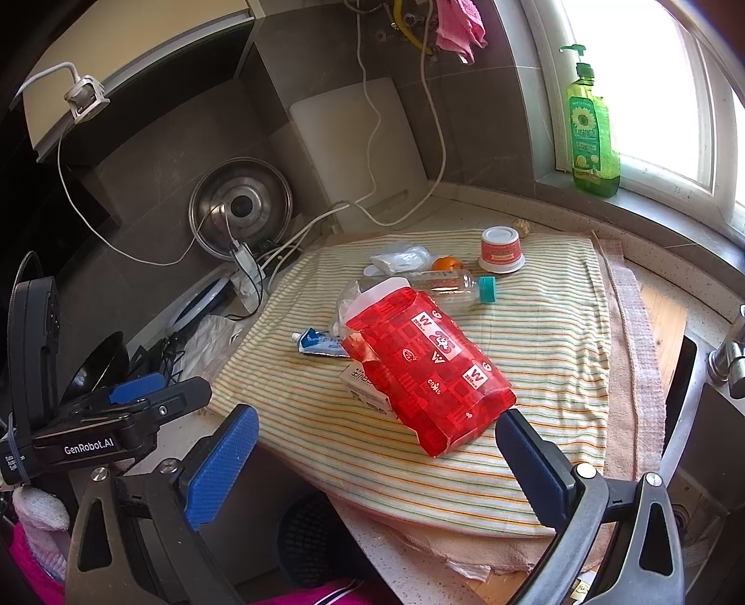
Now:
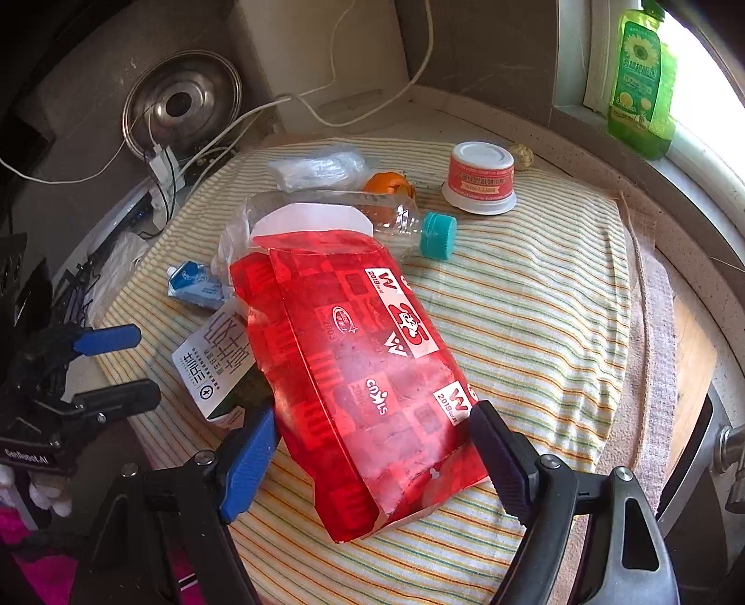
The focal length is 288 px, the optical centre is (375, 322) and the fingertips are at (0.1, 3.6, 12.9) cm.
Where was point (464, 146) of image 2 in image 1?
[488, 232]
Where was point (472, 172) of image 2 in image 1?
[496, 248]
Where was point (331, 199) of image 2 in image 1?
[416, 277]
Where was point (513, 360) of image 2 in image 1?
[543, 342]
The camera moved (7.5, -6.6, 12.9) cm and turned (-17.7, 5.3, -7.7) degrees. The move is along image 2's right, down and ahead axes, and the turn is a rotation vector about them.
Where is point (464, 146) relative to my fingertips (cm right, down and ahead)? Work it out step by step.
Same point in image 1: (488, 232)
Lens distortion: too large to triangulate
Depth by eye ≈ 21.4 cm
Right of the camera ≈ 8.0 cm
Down from the camera ≈ -15.7 cm
From the fingertips = (right, down, depth) − fingertips = (8.0, -15.7, 21.4) − (0.1, 3.6, 12.9) = (7.9, -19.3, 8.5) cm
Between the fingers? no
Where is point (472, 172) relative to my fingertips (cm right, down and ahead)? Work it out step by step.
Same point in image 1: (496, 248)
Lens distortion: too large to triangulate
Depth by eye ≈ 20.3 cm
Right of the camera ≈ 7.9 cm
Down from the camera ≈ -12.3 cm
From the fingertips = (right, down, depth) − fingertips = (7.9, -12.3, 20.3) − (0.1, 3.6, 12.9) = (7.8, -15.9, 7.4) cm
Between the fingers? no
